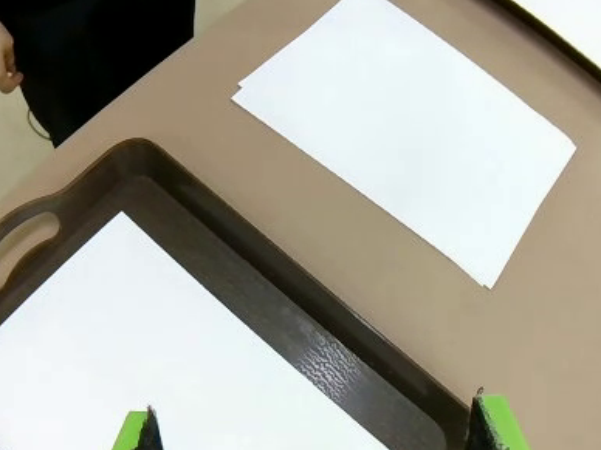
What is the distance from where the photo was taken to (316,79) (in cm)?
54.3

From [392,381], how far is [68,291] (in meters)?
0.271

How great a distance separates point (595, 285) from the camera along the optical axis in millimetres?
497

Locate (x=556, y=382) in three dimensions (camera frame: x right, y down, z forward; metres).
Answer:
(0.232, 0.140, 0.455)

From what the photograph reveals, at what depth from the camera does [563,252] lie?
0.506 meters

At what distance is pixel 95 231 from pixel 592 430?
0.476 meters

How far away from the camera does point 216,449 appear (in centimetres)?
39.4

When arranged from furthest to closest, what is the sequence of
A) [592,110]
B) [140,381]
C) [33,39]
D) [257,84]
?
1. [33,39]
2. [592,110]
3. [257,84]
4. [140,381]

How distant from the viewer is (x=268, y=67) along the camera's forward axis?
1.779 feet

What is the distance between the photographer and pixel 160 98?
1.682 feet

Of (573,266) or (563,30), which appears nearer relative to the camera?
(573,266)

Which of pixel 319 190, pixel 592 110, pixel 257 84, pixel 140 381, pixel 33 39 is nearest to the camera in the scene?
pixel 140 381

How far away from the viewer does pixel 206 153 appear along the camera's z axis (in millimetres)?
495

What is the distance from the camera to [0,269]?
0.422 meters

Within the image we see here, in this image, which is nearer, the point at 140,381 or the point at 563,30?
the point at 140,381

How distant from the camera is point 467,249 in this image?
0.492 m

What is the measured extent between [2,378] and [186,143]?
0.853 feet

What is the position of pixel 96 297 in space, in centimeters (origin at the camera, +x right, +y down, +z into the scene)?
(-16.3, 5.8, 42.6)

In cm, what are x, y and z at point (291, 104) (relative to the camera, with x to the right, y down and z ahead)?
(-0.8, -11.6, 52.8)

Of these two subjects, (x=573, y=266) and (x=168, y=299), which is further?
(x=573, y=266)

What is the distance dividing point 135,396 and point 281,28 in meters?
0.390

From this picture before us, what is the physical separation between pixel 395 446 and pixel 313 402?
0.075m

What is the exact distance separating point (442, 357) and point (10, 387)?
0.354 m
